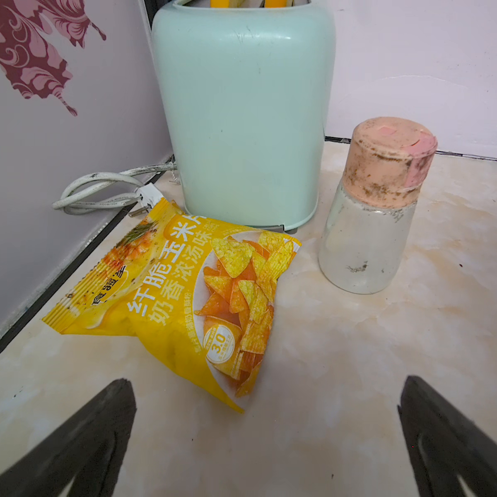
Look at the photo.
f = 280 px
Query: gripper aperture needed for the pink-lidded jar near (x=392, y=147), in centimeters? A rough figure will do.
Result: 5 cm
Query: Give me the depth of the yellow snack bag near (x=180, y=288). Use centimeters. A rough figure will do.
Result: 17 cm
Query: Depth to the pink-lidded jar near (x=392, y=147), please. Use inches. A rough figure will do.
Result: 6 in
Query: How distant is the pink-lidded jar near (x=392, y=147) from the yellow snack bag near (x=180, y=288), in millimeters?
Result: 147 mm
